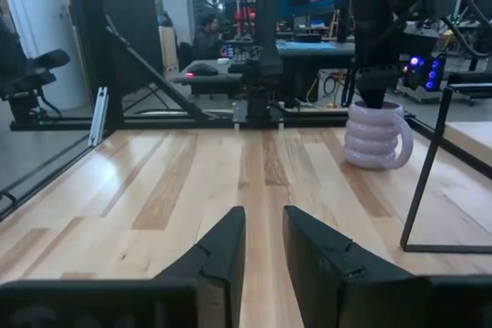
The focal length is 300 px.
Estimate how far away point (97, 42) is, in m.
0.670
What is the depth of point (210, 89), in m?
1.071
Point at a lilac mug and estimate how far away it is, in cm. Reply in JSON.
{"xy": [374, 127], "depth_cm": 47.1}
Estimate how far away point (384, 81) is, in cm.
42.6
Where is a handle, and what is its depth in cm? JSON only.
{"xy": [394, 164], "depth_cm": 46.4}
